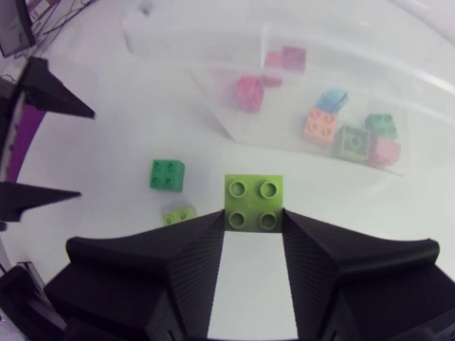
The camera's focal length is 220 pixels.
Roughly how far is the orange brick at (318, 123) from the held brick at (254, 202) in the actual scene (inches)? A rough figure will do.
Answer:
3 in.
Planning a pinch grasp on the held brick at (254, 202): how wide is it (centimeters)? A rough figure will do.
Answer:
3 cm.
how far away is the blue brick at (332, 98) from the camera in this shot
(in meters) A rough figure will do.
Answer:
0.10 m.
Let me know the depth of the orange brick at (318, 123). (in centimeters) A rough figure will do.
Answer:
15 cm.
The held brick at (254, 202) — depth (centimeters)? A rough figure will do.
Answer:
11 cm.
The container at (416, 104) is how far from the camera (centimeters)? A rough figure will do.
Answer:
7 cm.
